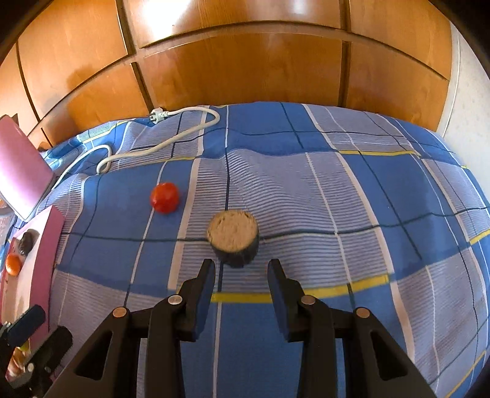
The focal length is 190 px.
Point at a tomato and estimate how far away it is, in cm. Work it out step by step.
Position in the image: (164, 197)
Opposite edges: (165, 182), (165, 214)
Span in pixels = 214 − 182 = 32 px
Actual span ≈ 2.9 cm
Depth = focal length × actual span ÷ span in pixels = 190 × 2.9 ÷ 32 = 17.2 cm
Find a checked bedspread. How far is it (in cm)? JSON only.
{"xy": [352, 245], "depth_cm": 12.8}
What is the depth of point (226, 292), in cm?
12.1
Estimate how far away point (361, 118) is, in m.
0.250
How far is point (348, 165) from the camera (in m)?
0.182
